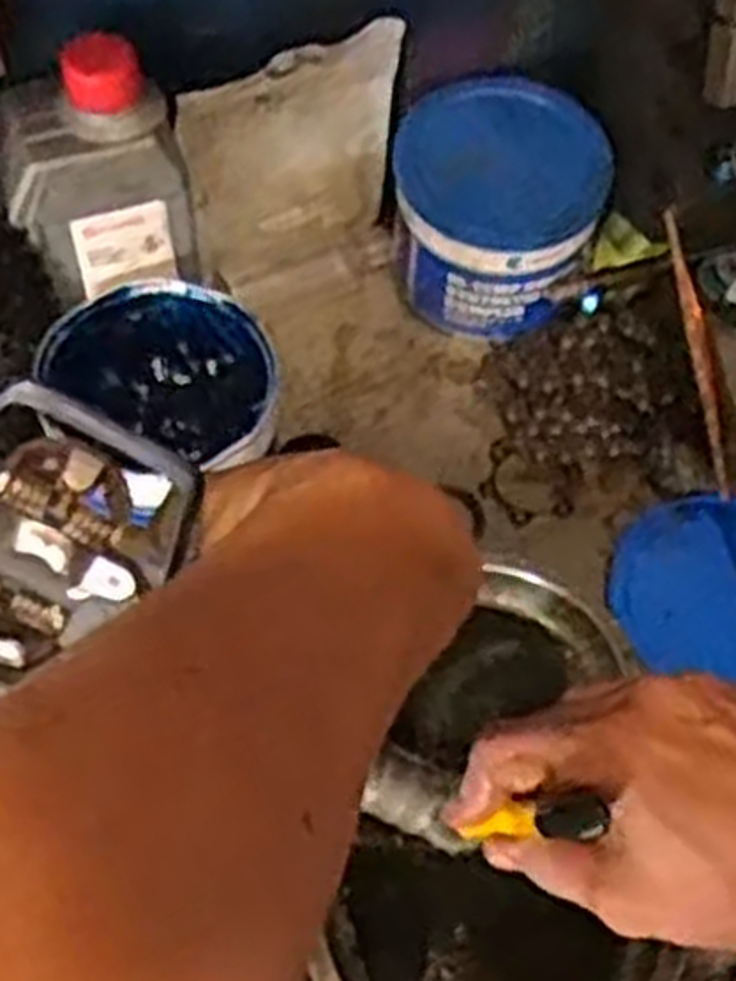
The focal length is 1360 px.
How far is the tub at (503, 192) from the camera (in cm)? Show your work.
Edges: (503, 75), (503, 339)
True size ≈ 13.4 cm
Size in the image = 339 - 75 = 264 px
Depth = focal length × true size / size in the image = 1360 × 13.4 / 264 = 69.0 cm
